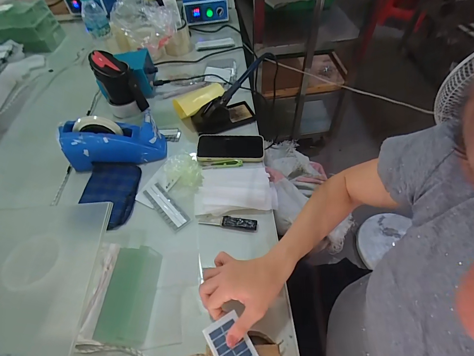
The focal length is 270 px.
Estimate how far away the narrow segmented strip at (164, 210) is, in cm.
56.4
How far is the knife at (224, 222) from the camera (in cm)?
53.4
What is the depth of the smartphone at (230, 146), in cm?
65.3
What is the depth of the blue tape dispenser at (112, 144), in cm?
61.8
